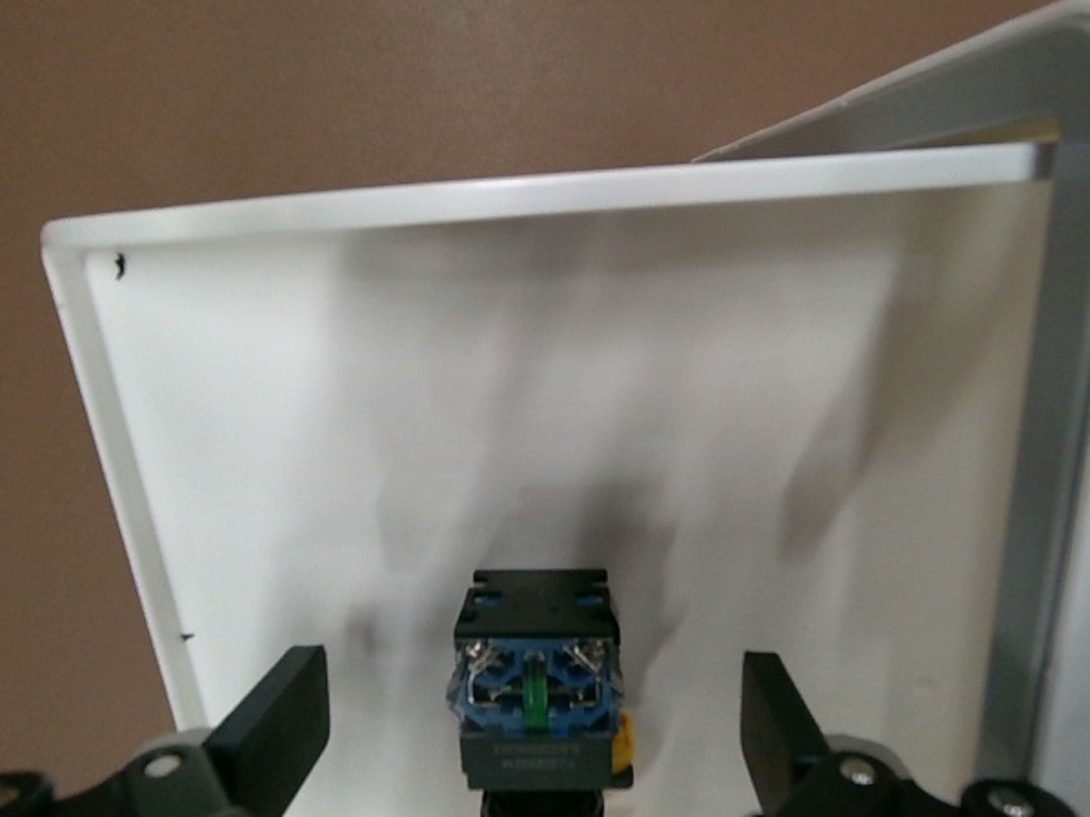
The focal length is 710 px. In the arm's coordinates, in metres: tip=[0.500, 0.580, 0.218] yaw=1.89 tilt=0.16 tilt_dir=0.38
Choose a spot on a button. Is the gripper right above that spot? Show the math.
Button: pixel (534, 679)
Where the gripper would land: (540, 664)
Offset right in the picture ≈ 0.000 m
Offset up in the picture ≈ 0.009 m (measured parallel to the ground, though from here the point appears below the landing spot)
Picture right, in the arm's axes = (cos(yaw), sin(yaw)) = (cos(1.89), sin(1.89)) = (-0.314, 0.949)
Picture up, in the arm's axes = (-sin(yaw), cos(yaw)) = (-0.949, -0.314)
Move = offset right · picture right + offset up · picture up = 0.000 · (-0.314, 0.949) + 0.009 · (-0.949, -0.314) = (-0.009, -0.003) m
Goal = tip + move = (0.500, 0.580) + (-0.009, -0.003) = (0.491, 0.577) m
Distance to move = √((-0.009)² + (-0.003)²) = 0.009 m
Lined up (within 0.02 m)? 0.009 < 0.02, so yes
